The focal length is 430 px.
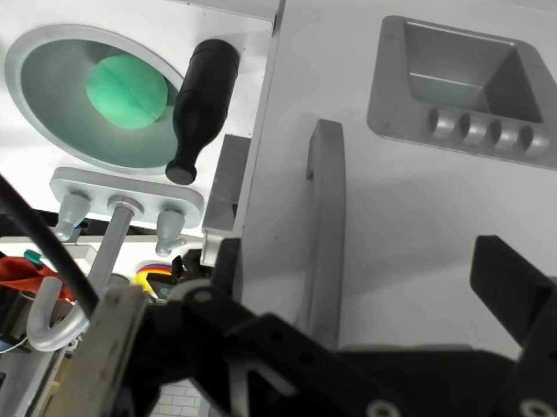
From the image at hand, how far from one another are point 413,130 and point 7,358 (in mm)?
2127

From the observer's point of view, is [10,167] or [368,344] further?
[10,167]

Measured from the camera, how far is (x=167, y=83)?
0.381 metres

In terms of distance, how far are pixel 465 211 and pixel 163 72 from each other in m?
0.231

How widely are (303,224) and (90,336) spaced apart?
115mm

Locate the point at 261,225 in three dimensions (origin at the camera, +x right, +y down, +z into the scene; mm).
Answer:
(-8, 7, 193)

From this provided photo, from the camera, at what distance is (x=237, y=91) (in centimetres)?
32.7

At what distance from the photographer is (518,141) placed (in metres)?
0.253

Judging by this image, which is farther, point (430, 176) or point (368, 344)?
point (430, 176)

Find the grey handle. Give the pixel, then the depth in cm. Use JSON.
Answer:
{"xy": [329, 232], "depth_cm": 17.4}

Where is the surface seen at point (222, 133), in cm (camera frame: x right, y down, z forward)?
(-4.8, -6.5, 36.7)

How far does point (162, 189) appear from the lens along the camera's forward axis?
1.428ft

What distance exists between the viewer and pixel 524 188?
23.4cm

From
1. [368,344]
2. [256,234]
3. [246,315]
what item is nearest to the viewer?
[246,315]

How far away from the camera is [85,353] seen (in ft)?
0.303

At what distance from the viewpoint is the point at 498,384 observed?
0.084m

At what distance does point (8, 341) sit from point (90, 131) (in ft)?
5.696

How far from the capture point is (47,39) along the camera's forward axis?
1.004 ft
